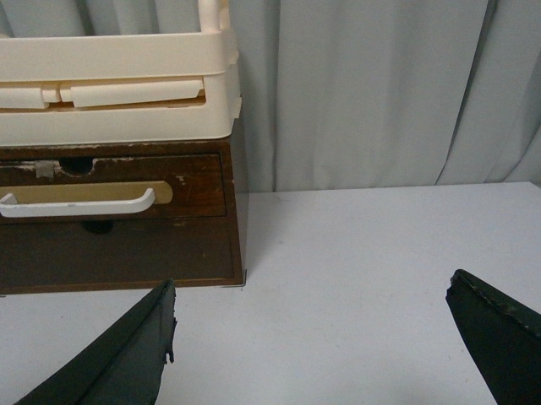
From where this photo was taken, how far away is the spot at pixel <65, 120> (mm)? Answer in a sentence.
I'd say 340 millimetres.
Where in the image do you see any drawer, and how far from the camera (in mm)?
<199, 180>, 380 millimetres
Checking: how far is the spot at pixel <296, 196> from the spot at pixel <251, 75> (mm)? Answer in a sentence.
I'd say 249 millimetres.
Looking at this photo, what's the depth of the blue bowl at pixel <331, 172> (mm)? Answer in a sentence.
I can't tell, because I don't see any blue bowl.
